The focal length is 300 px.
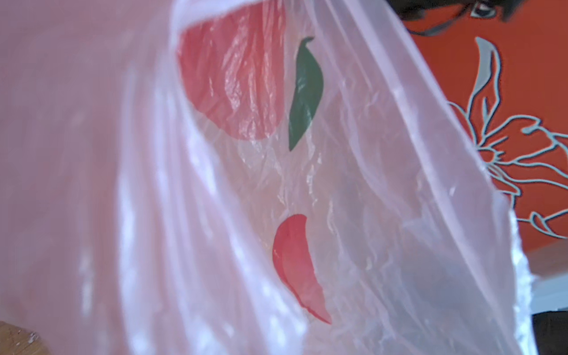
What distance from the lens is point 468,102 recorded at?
2.038ft

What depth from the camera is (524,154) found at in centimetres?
60.8

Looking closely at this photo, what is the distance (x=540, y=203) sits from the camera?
0.629 metres

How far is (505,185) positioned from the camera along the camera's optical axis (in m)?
0.649

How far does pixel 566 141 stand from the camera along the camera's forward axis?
56.5 cm

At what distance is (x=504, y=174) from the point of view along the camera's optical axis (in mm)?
642

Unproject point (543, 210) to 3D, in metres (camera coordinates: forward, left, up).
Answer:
(0.631, -0.522, -0.064)

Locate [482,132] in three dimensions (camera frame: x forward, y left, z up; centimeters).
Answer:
(63.0, -39.9, 8.3)

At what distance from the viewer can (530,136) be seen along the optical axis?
1.934ft

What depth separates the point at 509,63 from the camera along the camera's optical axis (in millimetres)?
561

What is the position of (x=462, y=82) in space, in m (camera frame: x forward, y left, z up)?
(0.611, -0.347, 0.173)

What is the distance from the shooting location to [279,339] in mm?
77
